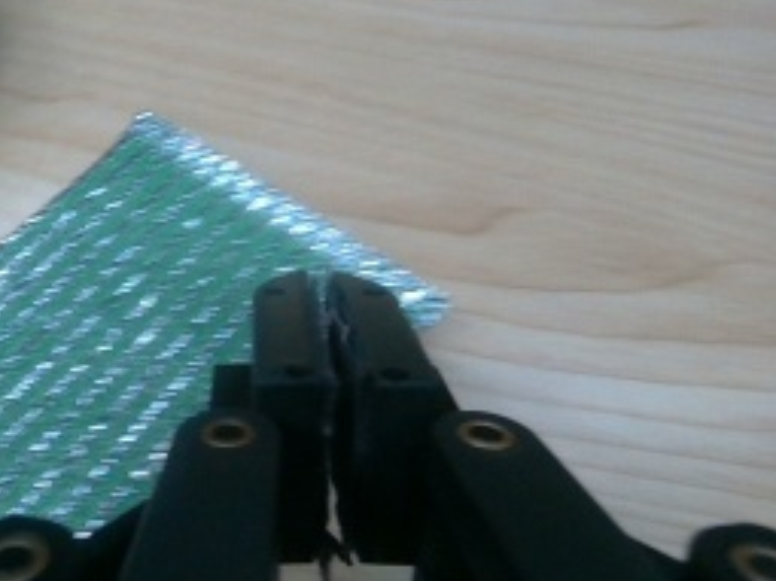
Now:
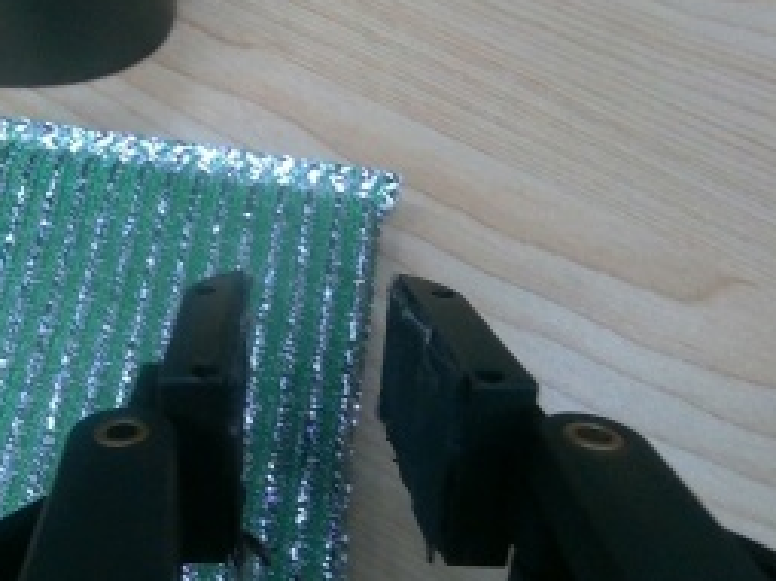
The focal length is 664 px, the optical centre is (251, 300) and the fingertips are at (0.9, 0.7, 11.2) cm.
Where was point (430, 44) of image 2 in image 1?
[218, 71]
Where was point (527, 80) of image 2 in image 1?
[308, 84]
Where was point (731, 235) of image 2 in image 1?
[500, 175]
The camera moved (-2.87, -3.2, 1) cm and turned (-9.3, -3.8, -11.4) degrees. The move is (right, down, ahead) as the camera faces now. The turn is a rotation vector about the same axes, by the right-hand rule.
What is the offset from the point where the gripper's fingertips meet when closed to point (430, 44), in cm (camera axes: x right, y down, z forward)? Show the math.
Same point in image 1: (218, 71)
Lens distortion: small
Corrected for the turn = (218, 71) rotated by (9.3, 3.8, 11.4) degrees = (322, -55)
Parallax in x = 322 - 430 = -108 px
Pixels from centre = 322 - 251 = 71 px
Depth = (focal length * move right - pixels from centre * move ahead) / parallax = (664 * (-2.87) - 71 * 1) / (-108) = (-1905.68 - 71) / (-108) = -1976.68 / (-108) = 18.3 cm
Right of the camera = (x - centre x) * depth / focal length = (430 - 251) * 18.3 / 664 = 4.9 cm
Down from the camera = (y - centre y) * depth / focal length = (44 - 300) * 18.3 / 664 = -7.1 cm
Offset = (right, down, depth) - fingertips = (4.9, -7.1, 18.3) - (0.9, 0.7, 11.2) = (4.0, -7.8, 7.1) cm
Would closing now pinch that exact spot? no
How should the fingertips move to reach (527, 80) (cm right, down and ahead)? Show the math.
Same point in image 1: (308, 84)
Lens distortion: small
Corrected for the turn = (308, 84) rotated by (9.3, 3.8, 11.4) degrees = (414, -23)
Parallax in x = 414 - 527 = -113 px
Pixels from centre = 414 - 251 = 163 px
Depth = (focal length * move right - pixels from centre * move ahead) / parallax = (664 * (-2.87) - 163 * 1) / (-113) = (-1905.68 - 163) / (-113) = -2068.68 / (-113) = 18.3 cm
Right of the camera = (x - centre x) * depth / focal length = (527 - 251) * 18.3 / 664 = 7.6 cm
Down from the camera = (y - centre y) * depth / focal length = (80 - 300) * 18.3 / 664 = -6.1 cm
Offset = (right, down, depth) - fingertips = (7.6, -6.1, 18.3) - (0.9, 0.7, 11.2) = (6.7, -6.8, 7.1) cm
Would closing now pinch that exact spot? no
